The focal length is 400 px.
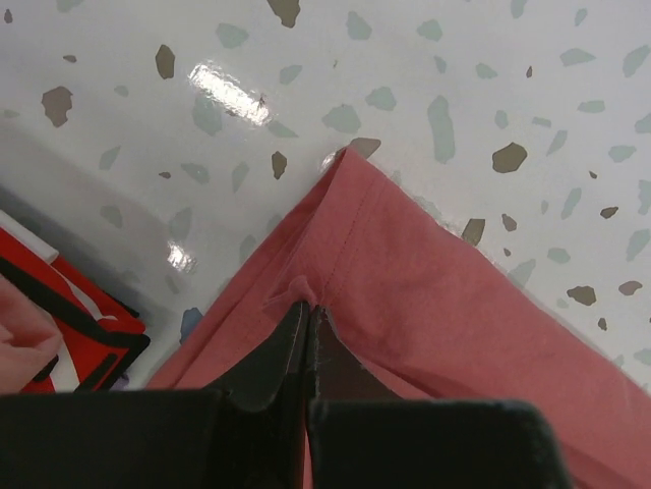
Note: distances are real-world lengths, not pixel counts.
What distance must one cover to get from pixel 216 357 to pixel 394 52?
0.551 feet

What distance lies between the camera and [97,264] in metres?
0.186

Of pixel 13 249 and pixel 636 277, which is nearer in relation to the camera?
pixel 13 249

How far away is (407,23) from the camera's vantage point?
18.1cm

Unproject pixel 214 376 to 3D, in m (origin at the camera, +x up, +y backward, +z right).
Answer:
(-0.063, -0.195, -0.058)

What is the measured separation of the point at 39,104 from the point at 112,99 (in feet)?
0.100

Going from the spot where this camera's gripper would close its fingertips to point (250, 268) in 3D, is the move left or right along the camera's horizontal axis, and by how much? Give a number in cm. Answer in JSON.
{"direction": "left", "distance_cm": 3.1}

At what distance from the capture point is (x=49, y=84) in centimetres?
16.9

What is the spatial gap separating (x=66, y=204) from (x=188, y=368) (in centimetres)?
9.5

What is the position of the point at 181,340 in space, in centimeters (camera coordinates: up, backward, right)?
(-4.6, -19.7, -7.5)

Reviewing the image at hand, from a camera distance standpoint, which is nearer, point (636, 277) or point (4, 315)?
point (4, 315)

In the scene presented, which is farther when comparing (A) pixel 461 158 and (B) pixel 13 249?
(A) pixel 461 158

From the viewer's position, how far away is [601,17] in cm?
19.1

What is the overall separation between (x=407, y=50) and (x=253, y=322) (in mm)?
148

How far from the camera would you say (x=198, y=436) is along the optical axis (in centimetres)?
3.2

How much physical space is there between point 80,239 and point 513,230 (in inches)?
8.41

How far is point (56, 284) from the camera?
0.144m

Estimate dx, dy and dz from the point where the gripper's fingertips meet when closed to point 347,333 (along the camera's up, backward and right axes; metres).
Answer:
(-0.018, -0.047, 0.016)

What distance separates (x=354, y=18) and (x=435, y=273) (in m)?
0.125

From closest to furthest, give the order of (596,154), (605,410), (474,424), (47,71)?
(474,424), (47,71), (596,154), (605,410)

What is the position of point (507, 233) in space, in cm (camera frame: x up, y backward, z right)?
(0.7, -20.7, 9.2)

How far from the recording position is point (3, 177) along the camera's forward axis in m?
0.174

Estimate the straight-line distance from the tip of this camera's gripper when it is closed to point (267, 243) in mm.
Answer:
55

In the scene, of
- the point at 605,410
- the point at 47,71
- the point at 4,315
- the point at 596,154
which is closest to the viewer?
the point at 4,315

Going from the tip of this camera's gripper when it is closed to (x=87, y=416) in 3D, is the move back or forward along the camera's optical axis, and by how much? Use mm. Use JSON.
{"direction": "back", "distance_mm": 116}

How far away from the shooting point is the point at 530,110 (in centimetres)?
19.6

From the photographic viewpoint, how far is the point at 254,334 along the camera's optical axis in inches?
7.62
